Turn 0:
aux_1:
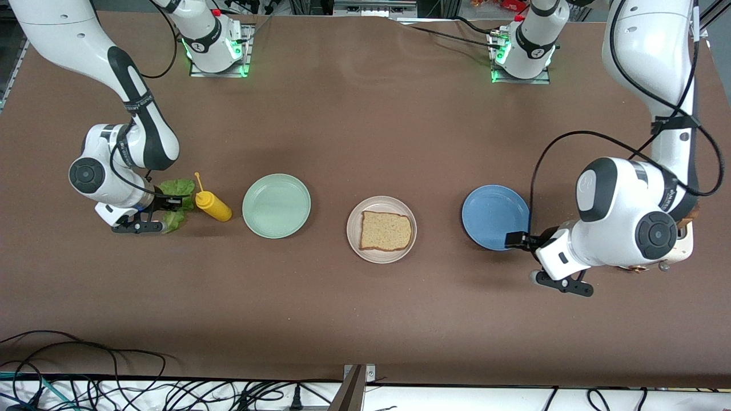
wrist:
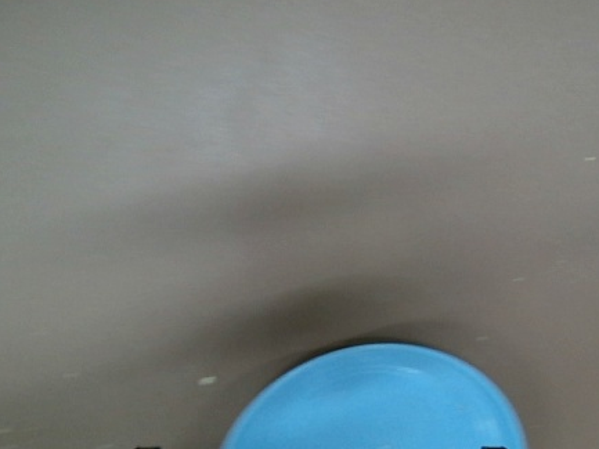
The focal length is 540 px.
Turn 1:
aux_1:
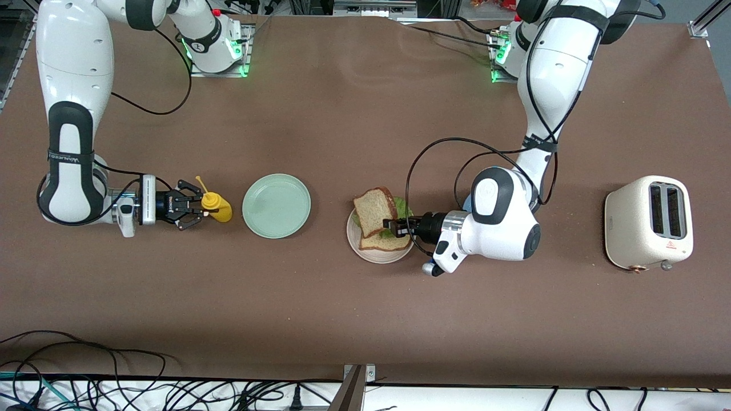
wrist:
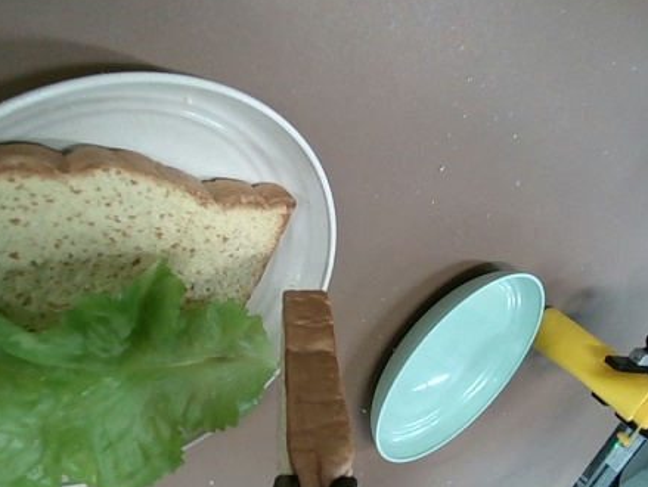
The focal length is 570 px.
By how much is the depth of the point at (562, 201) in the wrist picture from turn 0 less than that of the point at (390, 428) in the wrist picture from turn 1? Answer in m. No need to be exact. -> 0.15 metres.
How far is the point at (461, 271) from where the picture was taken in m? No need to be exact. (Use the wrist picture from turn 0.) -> 0.34 metres.
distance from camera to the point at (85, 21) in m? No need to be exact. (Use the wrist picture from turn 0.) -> 0.31 metres.
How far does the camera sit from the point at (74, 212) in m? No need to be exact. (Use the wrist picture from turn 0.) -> 0.32 metres.
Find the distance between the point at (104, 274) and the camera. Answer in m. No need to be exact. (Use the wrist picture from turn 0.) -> 0.32 metres.
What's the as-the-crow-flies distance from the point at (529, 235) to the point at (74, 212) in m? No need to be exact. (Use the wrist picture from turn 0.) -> 0.28 metres.
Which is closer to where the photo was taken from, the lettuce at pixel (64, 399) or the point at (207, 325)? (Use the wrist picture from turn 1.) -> The lettuce at pixel (64, 399).
